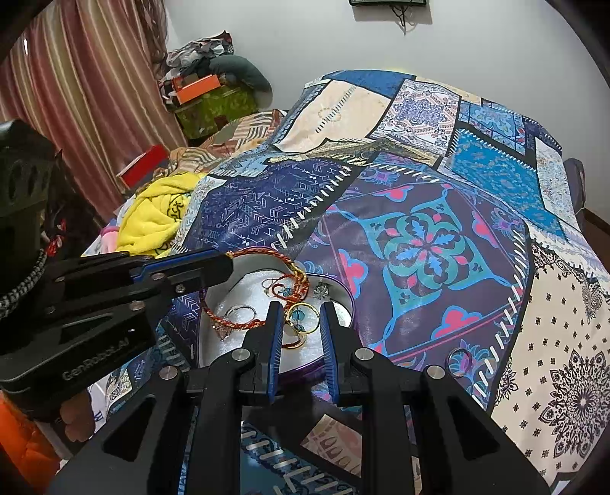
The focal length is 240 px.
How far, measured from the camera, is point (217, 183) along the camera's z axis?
0.37 m

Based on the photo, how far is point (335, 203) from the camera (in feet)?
0.70

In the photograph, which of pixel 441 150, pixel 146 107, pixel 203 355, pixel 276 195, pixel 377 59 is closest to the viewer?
pixel 203 355

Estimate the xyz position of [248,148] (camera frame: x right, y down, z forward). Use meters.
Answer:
(-0.126, -0.263, 0.550)

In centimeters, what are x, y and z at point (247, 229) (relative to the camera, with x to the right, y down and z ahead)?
(-4.9, -2.2, 22.6)

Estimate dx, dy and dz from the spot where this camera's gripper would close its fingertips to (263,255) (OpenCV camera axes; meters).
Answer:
(-0.026, -0.034, 0.041)

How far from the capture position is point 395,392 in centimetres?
5.8

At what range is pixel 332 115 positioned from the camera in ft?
1.55

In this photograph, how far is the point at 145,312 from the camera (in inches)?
2.97

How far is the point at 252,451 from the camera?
0.335ft

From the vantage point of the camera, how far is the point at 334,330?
9.4cm

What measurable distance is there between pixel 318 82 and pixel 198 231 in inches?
21.02

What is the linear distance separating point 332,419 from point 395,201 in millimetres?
183

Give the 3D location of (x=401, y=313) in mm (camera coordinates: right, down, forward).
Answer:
(74, 44, 153)

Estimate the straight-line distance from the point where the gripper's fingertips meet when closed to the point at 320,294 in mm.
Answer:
23

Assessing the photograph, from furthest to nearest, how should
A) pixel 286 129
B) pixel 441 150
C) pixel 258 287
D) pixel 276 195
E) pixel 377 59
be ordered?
pixel 377 59 > pixel 286 129 > pixel 441 150 > pixel 276 195 > pixel 258 287

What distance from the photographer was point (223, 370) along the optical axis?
68 mm

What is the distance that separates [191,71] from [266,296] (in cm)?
162.6

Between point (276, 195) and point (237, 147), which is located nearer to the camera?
point (276, 195)

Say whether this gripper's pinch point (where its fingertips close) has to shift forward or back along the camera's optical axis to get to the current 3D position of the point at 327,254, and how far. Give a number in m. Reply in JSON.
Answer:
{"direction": "forward", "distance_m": 0.062}

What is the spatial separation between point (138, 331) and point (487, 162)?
1.853 ft

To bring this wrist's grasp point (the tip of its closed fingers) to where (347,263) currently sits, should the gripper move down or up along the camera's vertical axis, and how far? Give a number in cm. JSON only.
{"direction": "up", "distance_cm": 2.8}

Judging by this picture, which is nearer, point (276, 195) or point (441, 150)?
point (276, 195)

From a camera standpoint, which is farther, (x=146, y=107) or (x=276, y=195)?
(x=146, y=107)

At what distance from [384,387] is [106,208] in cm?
188.3

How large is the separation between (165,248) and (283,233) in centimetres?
31.1

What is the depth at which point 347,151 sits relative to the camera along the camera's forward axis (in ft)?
1.03
